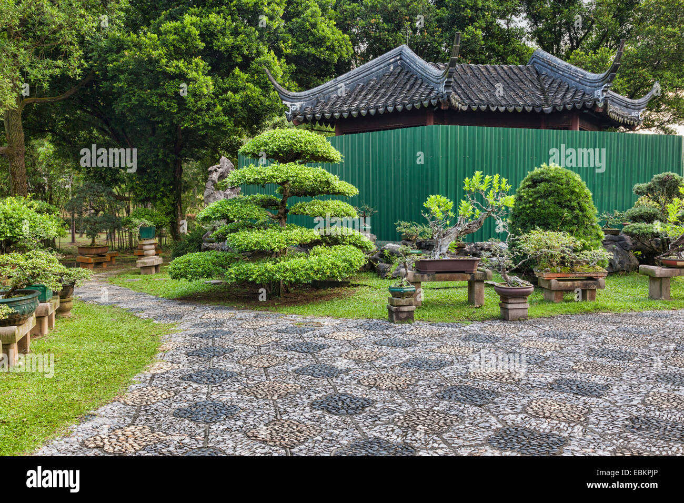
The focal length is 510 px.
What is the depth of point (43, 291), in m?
5.828
